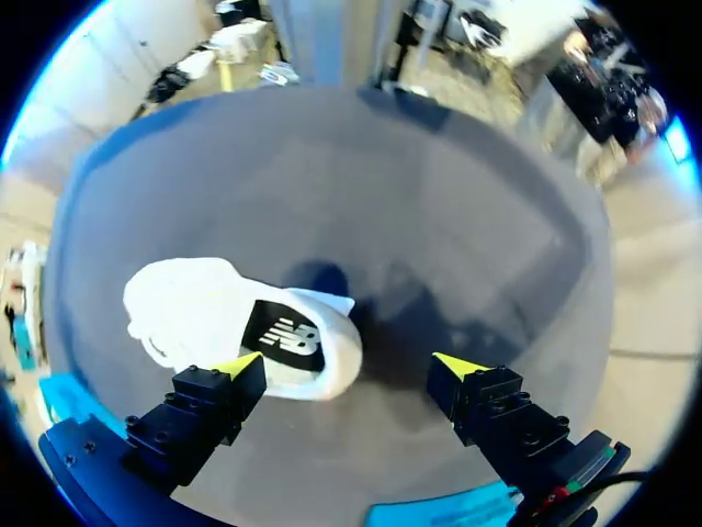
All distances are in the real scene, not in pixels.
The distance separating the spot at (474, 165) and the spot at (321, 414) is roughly 38.8 cm.
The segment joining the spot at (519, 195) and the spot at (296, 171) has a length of 33.1 cm.
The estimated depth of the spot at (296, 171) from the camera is 26.3 cm.
